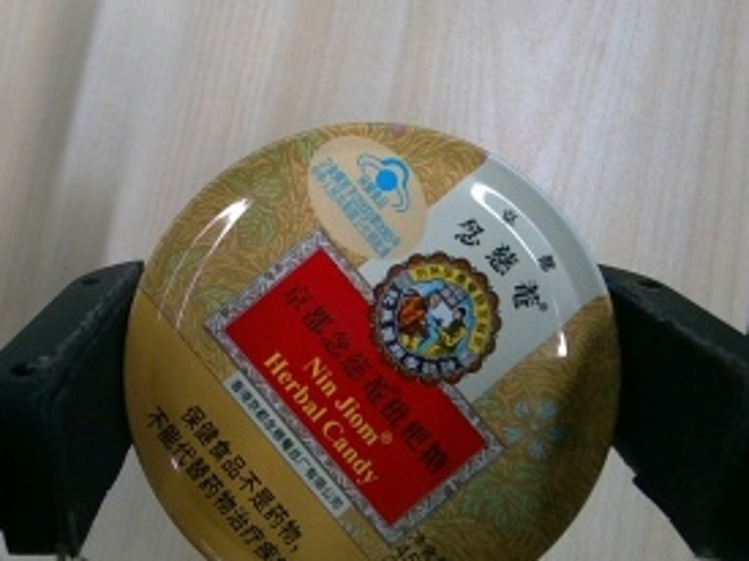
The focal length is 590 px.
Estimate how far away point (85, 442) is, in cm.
7.2
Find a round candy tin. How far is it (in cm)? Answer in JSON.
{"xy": [374, 374], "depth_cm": 7.4}
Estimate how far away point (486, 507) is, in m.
0.074
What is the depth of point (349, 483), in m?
0.074
